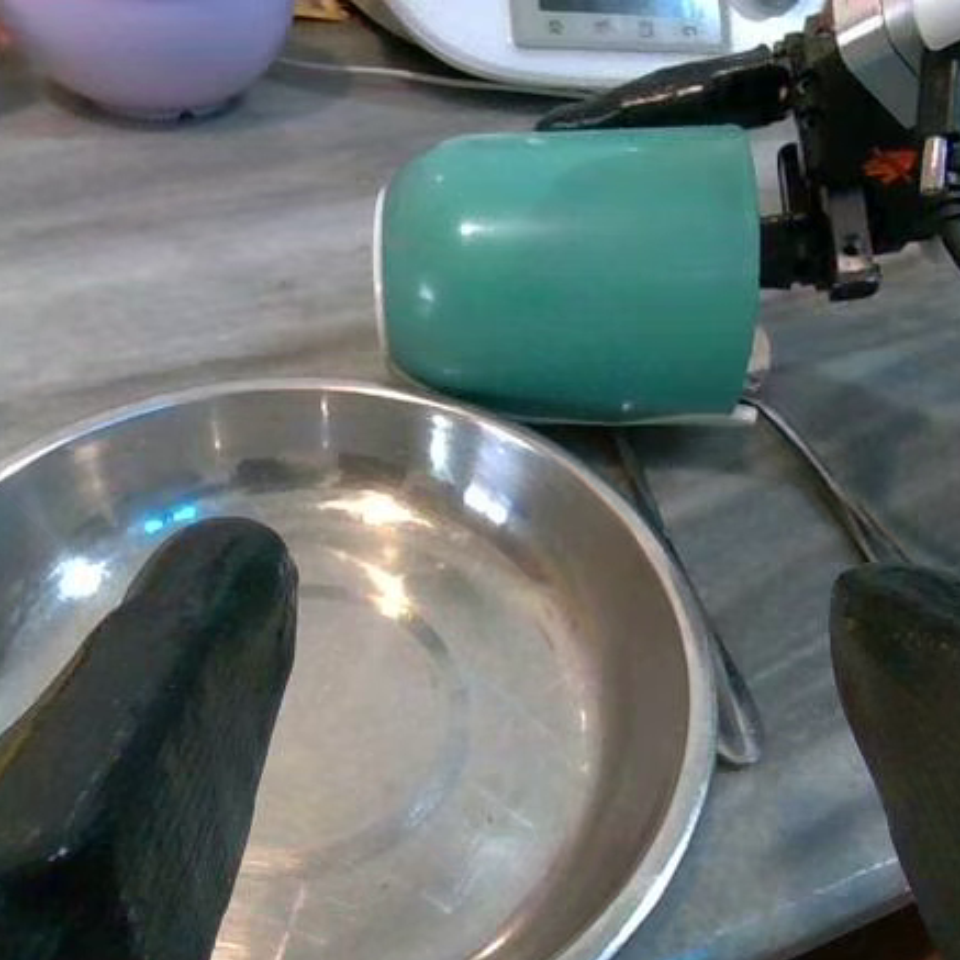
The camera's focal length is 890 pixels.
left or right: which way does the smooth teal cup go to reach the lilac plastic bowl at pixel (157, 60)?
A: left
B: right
A
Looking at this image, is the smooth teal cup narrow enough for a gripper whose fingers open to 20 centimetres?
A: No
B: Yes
B
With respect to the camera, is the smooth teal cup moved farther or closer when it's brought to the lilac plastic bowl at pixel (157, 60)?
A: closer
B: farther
B
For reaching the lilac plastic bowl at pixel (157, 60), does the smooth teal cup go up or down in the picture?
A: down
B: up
B
